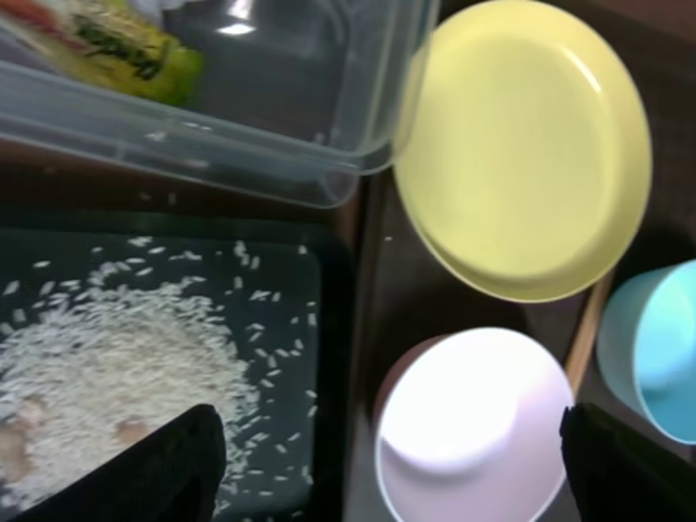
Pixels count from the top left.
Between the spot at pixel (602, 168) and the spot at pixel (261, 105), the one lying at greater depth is the spot at pixel (602, 168).
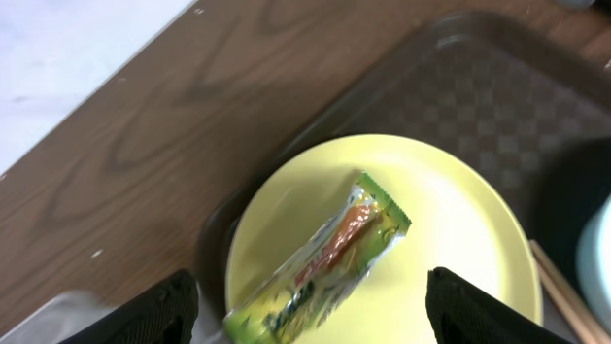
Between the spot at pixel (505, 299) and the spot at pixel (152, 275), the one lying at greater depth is the spot at pixel (152, 275).
